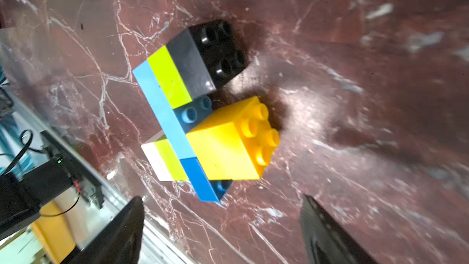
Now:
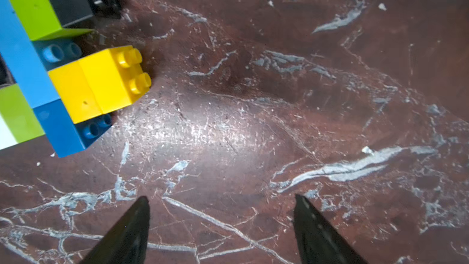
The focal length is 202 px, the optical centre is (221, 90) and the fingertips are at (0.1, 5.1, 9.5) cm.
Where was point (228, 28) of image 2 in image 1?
[395, 111]
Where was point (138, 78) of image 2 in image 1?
[264, 143]
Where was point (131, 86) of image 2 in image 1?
[258, 156]
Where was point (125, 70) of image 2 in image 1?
[251, 139]
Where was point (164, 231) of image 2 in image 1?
[244, 246]
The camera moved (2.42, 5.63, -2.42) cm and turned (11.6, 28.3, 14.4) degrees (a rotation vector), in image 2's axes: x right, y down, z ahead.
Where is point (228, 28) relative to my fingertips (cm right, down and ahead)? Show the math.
In image 1: (395, 111)
Lens distortion: small
With the camera's turn undone = (395, 111) rotated by (-11.6, -28.3, -14.4) degrees = (272, 120)
Parallax in y = 120 - 28 = 92 px
Pixels from centre = 120 - 90 = 30 px
Depth = (focal length * move down - pixels from centre * move ahead) / parallax = (202 * 5.63 - 30 * (-2.42)) / 92 = (1137.26 - (-72.6)) / 92 = 1209.86 / 92 = 13.2 cm
Right of the camera ≈ 0.4 cm
Down from the camera ≈ -3.8 cm
From the fingertips = (right, down, depth) - fingertips = (0.4, -3.8, 13.2) - (0.1, 5.1, 9.5) = (0.3, -8.9, 3.7) cm
If I closed now, would that point be between the fingertips? no
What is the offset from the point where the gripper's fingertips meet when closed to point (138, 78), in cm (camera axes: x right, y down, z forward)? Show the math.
In image 1: (264, 143)
Lens distortion: small
With the camera's turn undone = (264, 143) rotated by (-11.6, -28.3, -14.4) degrees = (181, 190)
Parallax in y = 190 - 78 = 112 px
Pixels from centre = 190 - 90 = 100 px
Depth = (focal length * move down - pixels from centre * move ahead) / parallax = (202 * 5.63 - 100 * (-2.42)) / 112 = (1137.26 - (-242)) / 112 = 1379.26 / 112 = 12.3 cm
Right of the camera = (x - centre x) * depth / focal length = (138 - 221) * 12.3 / 202 = -5.1 cm
Down from the camera = (y - centre y) * depth / focal length = (78 - 90) * 12.3 / 202 = -0.7 cm
From the fingertips = (right, down, depth) - fingertips = (-5.1, -0.7, 12.3) - (0.1, 5.1, 9.5) = (-5.2, -5.8, 2.8) cm
If I closed now, would that point be between the fingertips? no
